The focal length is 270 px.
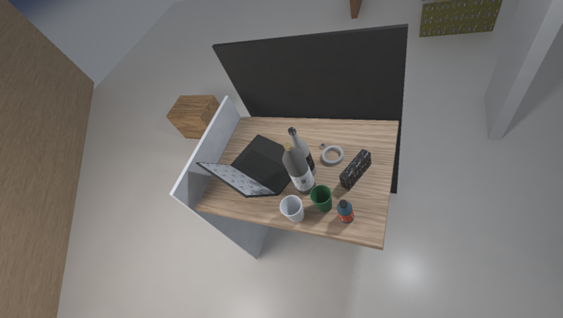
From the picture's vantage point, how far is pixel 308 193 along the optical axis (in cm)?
119.3

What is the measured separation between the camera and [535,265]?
153.7 centimetres

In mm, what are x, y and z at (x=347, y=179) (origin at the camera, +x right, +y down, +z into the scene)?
(265, 84, 1089)

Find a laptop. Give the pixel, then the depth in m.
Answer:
(254,169), 1.362 m

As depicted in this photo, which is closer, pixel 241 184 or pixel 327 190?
pixel 327 190

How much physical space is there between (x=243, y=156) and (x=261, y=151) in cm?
9.8

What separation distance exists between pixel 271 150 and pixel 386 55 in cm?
67.9

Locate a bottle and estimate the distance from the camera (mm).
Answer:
[345,211], 1006 mm

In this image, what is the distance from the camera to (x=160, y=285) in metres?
2.16

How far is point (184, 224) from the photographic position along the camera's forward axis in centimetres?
243.9

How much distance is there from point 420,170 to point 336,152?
1116 millimetres

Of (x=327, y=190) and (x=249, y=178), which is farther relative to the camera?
(x=249, y=178)

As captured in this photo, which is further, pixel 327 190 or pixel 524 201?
pixel 524 201

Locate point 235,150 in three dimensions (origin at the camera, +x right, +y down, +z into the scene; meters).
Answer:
(-0.255, -0.050, 1.502)

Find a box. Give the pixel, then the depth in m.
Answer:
(355,169), 1.101 m

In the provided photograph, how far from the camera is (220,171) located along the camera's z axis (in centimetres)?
125.6

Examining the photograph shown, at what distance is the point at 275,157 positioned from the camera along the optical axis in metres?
1.37

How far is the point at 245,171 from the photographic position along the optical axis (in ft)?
4.50

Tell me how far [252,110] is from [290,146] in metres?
0.80

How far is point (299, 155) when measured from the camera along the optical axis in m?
1.02
